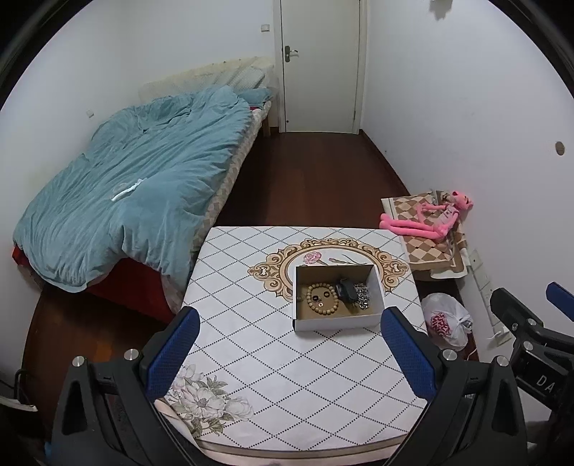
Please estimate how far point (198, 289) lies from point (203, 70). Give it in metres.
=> About 2.307m
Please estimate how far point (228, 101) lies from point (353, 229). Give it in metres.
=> About 1.322m
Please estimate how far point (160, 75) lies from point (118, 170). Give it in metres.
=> About 1.865m
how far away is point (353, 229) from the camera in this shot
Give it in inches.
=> About 24.7in
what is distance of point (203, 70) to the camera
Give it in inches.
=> About 63.8in
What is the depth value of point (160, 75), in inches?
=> About 62.6in
